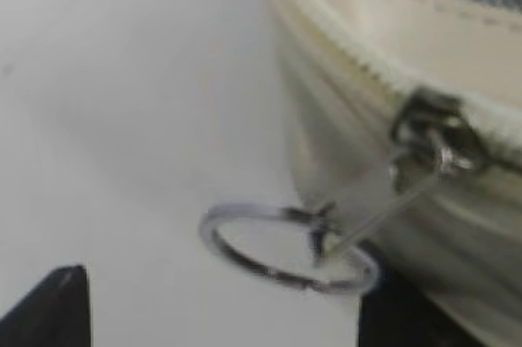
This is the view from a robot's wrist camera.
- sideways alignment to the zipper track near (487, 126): Right by 3.1 centimetres
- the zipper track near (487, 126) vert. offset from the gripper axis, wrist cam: Up by 4.6 centimetres
